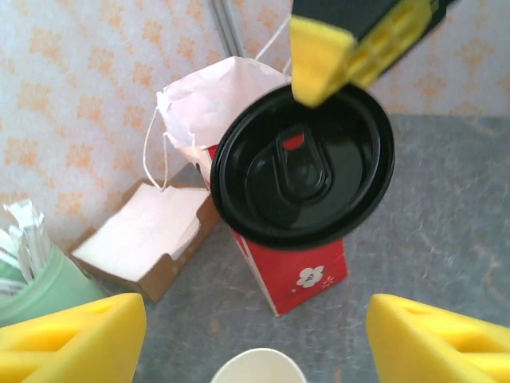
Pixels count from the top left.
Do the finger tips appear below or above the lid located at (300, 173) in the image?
Below

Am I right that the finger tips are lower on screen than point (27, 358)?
No

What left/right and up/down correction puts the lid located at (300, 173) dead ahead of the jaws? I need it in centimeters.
Right 2.3 cm, up 1.0 cm

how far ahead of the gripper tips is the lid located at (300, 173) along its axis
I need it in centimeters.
Approximately 8.0 cm

